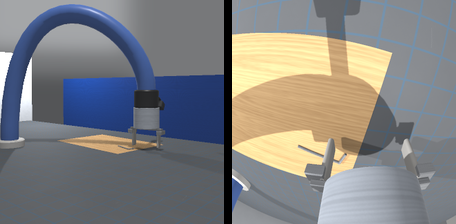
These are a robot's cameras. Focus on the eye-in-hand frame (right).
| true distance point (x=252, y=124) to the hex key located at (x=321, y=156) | 0.108 m |
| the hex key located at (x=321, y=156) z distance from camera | 0.164 m |
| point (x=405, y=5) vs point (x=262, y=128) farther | Point (x=262, y=128) |
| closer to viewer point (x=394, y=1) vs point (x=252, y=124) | Point (x=394, y=1) |
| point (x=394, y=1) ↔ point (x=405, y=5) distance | 0.010 m |
